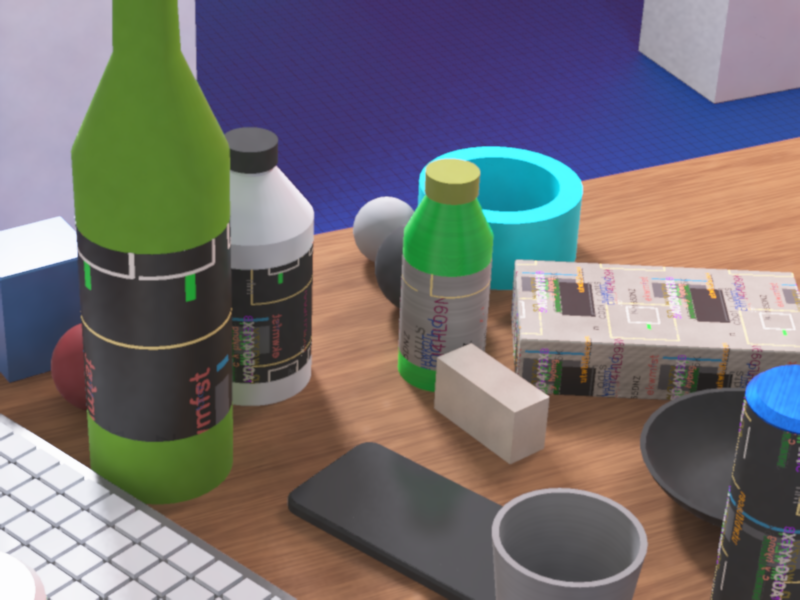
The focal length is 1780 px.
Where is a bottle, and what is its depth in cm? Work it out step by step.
Pixel: (444, 272)
Endpoints: (441, 355), (452, 158)
Span in pixels = sqrt((452 - 441)^2 + (355 - 158)^2) = 197 px
Real span ≈ 11.2 cm
Distance from the camera = focal length * real span / span in pixels = 1780 * 11.2 / 197 = 101.2 cm
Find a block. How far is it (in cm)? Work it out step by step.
Pixel: (491, 403)
Endpoints: (437, 366), (544, 441)
Span in pixels = sqrt((544 - 437)^2 + (441 - 366)^2) = 131 px
Real span ≈ 7.3 cm
Distance from the camera = focal length * real span / span in pixels = 1780 * 7.3 / 131 = 99.2 cm
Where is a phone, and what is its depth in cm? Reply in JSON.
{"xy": [405, 519], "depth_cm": 90.6}
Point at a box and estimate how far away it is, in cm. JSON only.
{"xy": [649, 328], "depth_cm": 101.8}
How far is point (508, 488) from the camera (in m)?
0.946
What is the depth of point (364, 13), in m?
3.068
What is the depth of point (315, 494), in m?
0.921
